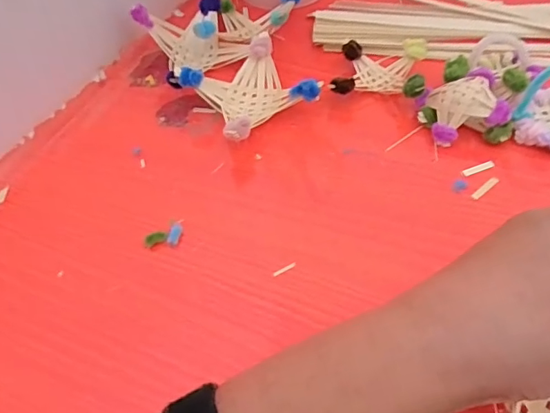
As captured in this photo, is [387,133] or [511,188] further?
[387,133]

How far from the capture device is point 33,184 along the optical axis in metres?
0.37

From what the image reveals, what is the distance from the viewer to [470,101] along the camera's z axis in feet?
1.16

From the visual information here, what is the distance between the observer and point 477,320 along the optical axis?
16.6 cm

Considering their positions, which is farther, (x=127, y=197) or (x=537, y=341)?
(x=127, y=197)

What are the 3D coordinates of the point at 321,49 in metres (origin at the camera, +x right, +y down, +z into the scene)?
(0.042, -0.141, 0.458)

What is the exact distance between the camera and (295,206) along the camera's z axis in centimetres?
33.9

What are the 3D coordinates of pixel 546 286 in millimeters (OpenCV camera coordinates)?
(92, 27, 172)

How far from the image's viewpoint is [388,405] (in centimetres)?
16.2

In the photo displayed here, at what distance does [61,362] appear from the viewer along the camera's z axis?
0.28m

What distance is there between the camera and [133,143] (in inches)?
15.32

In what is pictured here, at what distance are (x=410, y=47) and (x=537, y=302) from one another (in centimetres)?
29.2

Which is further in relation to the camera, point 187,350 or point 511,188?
point 511,188

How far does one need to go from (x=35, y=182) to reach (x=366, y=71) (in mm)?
271

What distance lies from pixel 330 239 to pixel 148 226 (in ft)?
0.39

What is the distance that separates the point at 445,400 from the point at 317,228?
0.559 feet

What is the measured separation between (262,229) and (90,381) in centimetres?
13.1

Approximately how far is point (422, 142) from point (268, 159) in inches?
4.41

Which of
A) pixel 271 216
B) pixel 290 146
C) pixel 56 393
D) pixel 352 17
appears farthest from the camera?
pixel 352 17

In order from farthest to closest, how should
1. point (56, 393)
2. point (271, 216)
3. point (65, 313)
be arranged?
point (271, 216) > point (65, 313) > point (56, 393)

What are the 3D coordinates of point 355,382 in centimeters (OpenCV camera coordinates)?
(2.6, 5.6, 16.4)

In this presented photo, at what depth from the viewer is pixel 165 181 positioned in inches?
14.14

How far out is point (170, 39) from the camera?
0.45 metres
